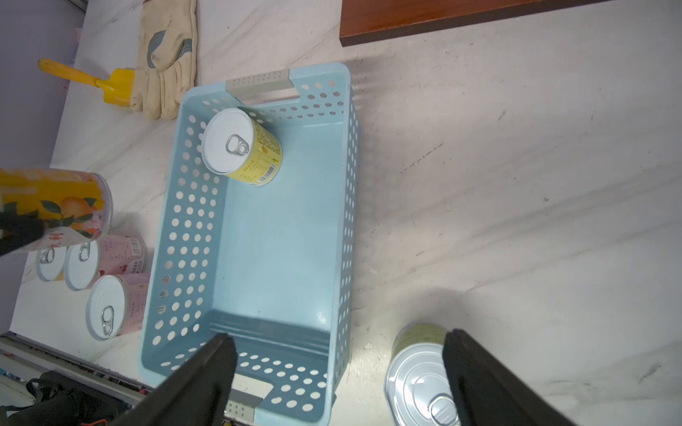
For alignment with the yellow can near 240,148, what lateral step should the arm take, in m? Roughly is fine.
To be in line with the yellow can near 240,148, the fingertips should slide 0.11 m to the left.
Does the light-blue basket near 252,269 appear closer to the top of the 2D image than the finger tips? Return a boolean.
True.
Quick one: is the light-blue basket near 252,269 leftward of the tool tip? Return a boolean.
true
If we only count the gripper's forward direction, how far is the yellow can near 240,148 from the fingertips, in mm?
The forward offset of the yellow can near 240,148 from the gripper's fingertips along the approach axis is 208 mm.
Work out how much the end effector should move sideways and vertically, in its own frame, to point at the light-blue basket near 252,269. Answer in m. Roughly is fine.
To line the gripper up with the light-blue basket near 252,269 in its own frame, it should move 0.11 m to the left and 0.12 m down.
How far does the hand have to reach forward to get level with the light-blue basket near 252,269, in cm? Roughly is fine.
Projected onto the approach axis, the distance from the fingertips to the light-blue basket near 252,269 comes to 18 cm.
